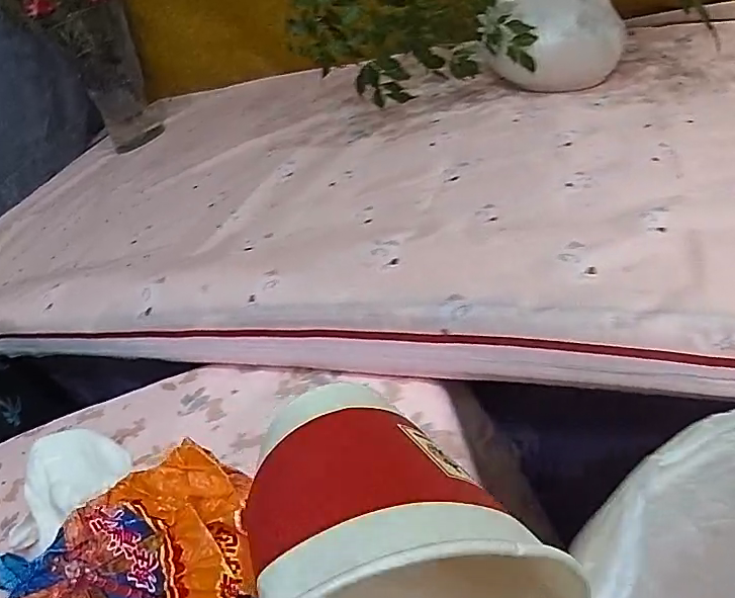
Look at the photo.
1. Along the viewing direction, how far away is the spot at [186, 380]?
(a) 43.8 cm (b) 11.6 cm (c) 18.0 cm (d) 28.1 cm
a
2. What is the distance between the camera and the spot at [95, 159]?
(a) 75.7 cm (b) 107.4 cm
b
3. camera to the spot at [165, 229] distance pls
(a) 34.5 cm (b) 62.0 cm
b
4. Need depth of the spot at [308, 572] from the camera.
(a) 22.7 cm (b) 11.3 cm
b
5. depth of the spot at [483, 305]
(a) 326.8 cm (b) 154.2 cm (c) 34.3 cm (d) 72.7 cm
c
6. What's the distance to the spot at [730, 192] from the camera position?
(a) 83.7 cm (b) 38.6 cm
b
